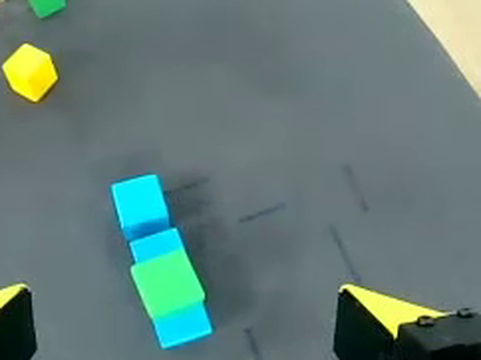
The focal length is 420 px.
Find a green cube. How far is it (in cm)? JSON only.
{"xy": [167, 279], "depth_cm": 20.5}
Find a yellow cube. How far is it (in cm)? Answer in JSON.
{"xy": [30, 70], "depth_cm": 30.8}
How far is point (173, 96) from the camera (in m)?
0.336
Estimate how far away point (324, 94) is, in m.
0.342
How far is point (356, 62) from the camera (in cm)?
36.2
